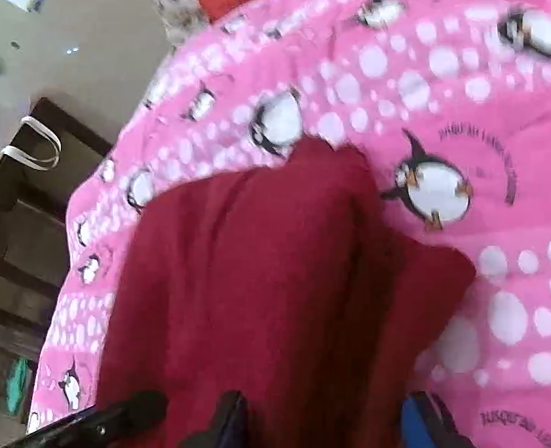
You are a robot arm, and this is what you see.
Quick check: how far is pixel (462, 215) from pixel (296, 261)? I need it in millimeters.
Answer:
About 87 millimeters
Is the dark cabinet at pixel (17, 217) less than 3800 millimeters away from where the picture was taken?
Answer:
Yes
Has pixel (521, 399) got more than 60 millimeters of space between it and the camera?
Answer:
Yes
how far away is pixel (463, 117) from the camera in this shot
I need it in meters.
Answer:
About 0.174 meters
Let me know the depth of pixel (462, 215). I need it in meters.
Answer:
About 0.163 meters
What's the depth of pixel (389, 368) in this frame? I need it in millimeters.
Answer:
About 121 millimeters
